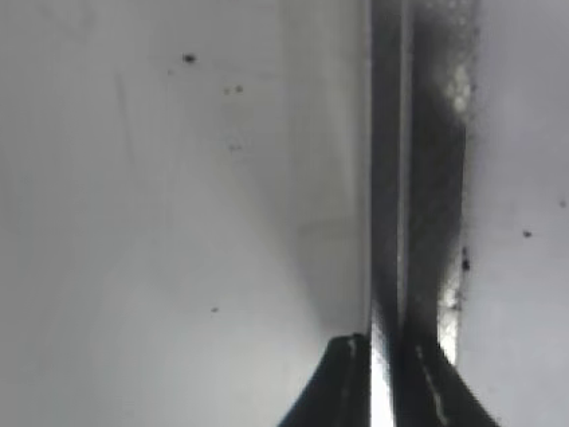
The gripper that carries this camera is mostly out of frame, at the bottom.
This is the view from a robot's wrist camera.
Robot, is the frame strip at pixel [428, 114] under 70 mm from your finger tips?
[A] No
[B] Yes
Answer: [B] Yes
